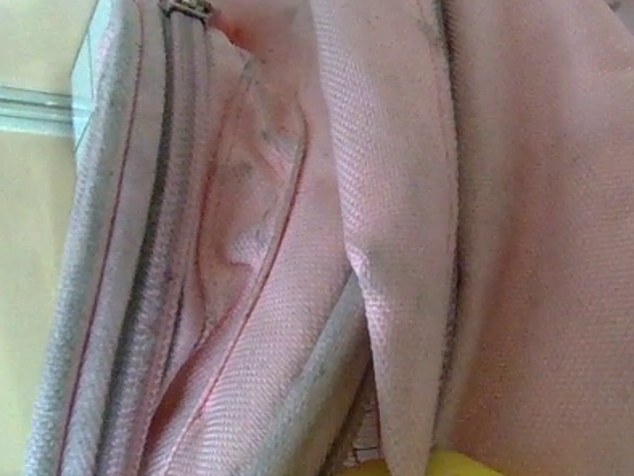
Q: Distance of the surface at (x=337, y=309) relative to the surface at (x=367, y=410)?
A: about 1.6 cm
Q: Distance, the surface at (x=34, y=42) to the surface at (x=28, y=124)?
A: about 12.4 cm
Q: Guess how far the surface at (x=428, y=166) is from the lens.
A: about 8.7 cm
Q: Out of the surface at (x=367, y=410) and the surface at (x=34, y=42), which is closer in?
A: the surface at (x=367, y=410)
